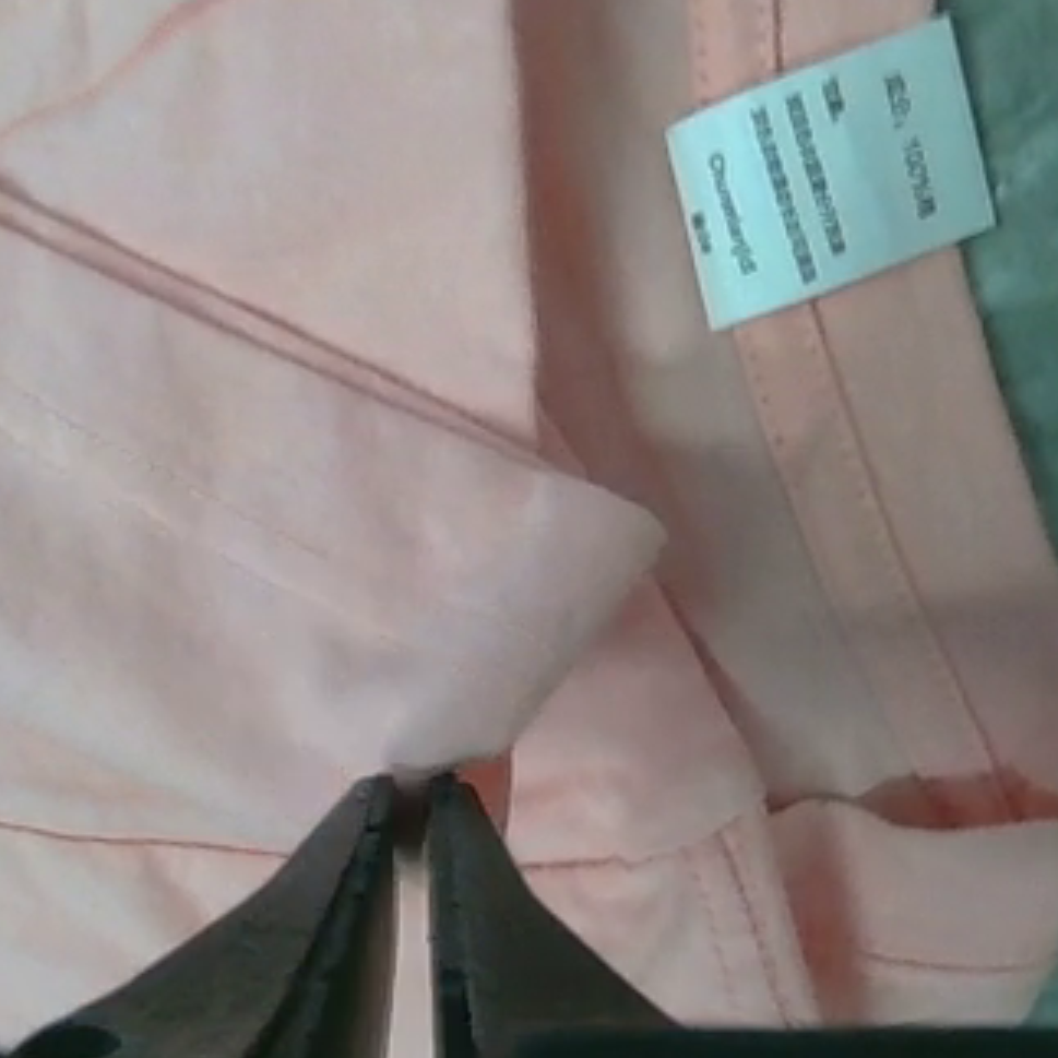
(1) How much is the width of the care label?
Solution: About 1.3in.
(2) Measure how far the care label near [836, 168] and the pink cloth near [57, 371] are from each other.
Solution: About 4.4in.
